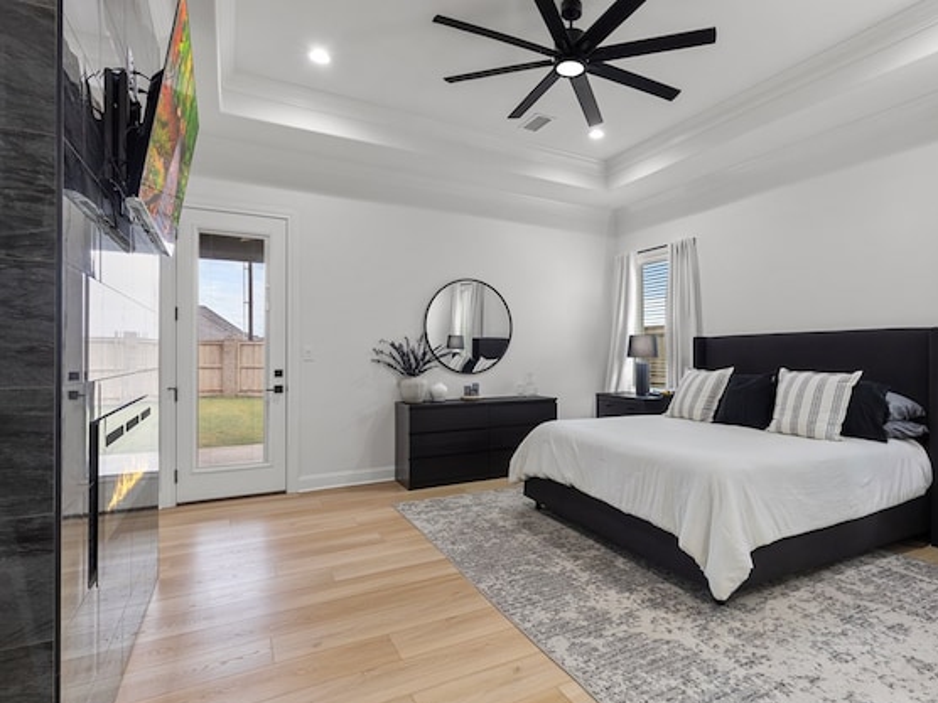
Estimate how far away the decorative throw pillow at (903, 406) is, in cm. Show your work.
Endpoints: (888, 411), (925, 411)
Physical size ~ 23.0 cm
Size in pixels = 925 - 888 = 37 px
Focal length ~ 540 px
Distance from the camera = focal length * physical size / size in pixels = 540 * 23.0 / 37 = 335.7 cm
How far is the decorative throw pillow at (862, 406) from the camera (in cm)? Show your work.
Endpoints: (865, 379), (865, 440)
Physical size ~ 37.1 cm
Size in pixels = 440 - 379 = 61 px
Distance from the camera = focal length * physical size / size in pixels = 540 * 37.1 / 61 = 328.4 cm
